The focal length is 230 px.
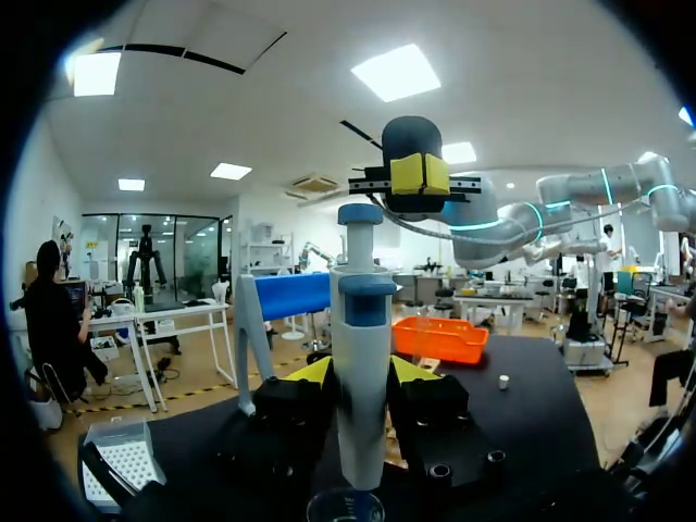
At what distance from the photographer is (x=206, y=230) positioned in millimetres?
4807

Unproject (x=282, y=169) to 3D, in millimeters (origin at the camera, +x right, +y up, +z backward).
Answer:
(-1278, 1709, -3403)

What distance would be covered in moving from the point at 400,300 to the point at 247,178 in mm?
4435

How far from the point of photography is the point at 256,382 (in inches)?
69.44

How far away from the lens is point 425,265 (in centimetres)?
463.7

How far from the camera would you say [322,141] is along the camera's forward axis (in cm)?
265.7

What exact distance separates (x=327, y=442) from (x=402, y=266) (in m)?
5.616

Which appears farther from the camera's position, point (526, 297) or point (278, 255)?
point (278, 255)

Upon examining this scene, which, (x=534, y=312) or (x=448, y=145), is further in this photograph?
(x=534, y=312)

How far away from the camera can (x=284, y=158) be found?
9.959 feet

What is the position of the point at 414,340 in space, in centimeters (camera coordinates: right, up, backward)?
(16.1, -20.0, -63.9)

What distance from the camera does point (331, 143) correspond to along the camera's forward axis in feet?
8.905

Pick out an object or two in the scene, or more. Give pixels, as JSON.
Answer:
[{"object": "pipette", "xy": [361, 360]}]

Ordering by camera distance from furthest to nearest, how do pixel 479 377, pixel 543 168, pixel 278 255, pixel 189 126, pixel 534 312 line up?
pixel 278 255
pixel 534 312
pixel 543 168
pixel 189 126
pixel 479 377

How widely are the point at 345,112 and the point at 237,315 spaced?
2.475m

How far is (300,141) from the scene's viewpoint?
2.616m

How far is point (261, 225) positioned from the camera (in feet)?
14.948

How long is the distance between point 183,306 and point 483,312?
389.5 centimetres
